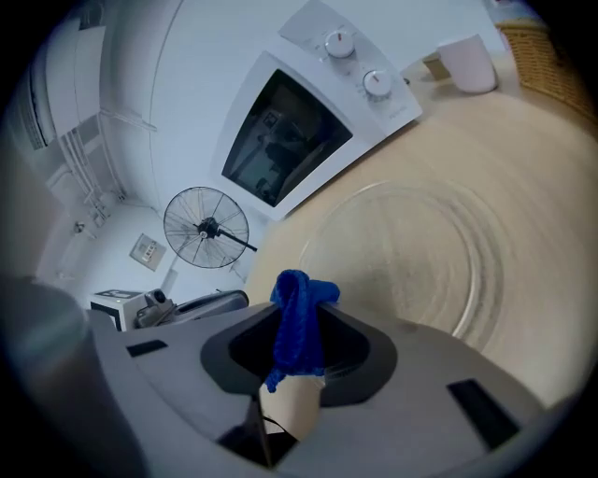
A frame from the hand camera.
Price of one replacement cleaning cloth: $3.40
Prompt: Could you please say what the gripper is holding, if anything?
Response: The gripper is holding a bunched blue cloth.

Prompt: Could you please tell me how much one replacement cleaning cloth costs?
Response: It costs $3.40.

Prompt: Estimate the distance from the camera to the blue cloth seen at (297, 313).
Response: 8.8 centimetres.

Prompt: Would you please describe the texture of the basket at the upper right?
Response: The basket has a woven, wicker-like texture.

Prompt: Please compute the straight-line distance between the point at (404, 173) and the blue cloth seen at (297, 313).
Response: 20.7 centimetres.

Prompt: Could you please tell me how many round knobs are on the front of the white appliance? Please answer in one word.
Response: Two

